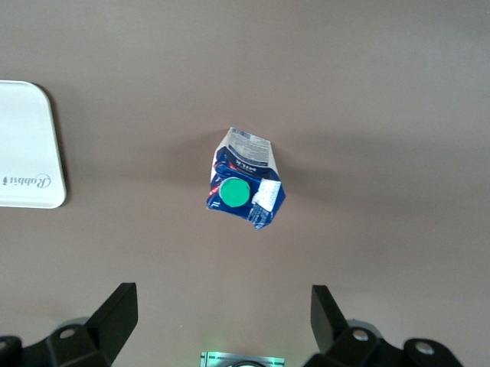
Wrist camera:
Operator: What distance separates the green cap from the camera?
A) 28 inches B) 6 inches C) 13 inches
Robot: C
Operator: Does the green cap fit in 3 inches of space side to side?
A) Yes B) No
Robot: A
